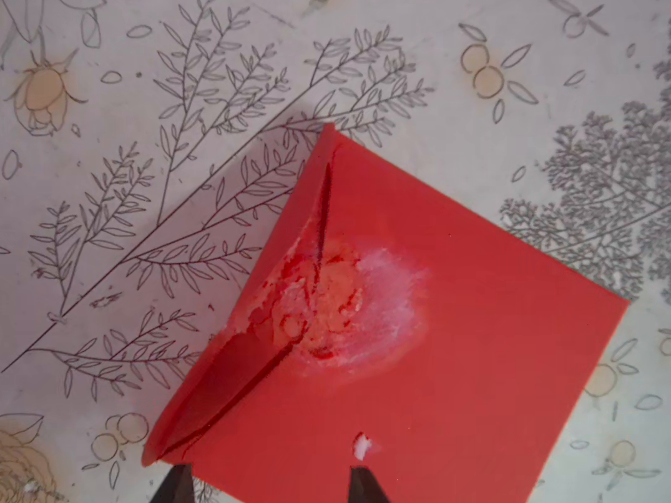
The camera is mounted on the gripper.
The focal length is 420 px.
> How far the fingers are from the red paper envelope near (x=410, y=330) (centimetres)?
5.7 cm
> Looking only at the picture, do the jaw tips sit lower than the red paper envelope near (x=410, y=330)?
yes
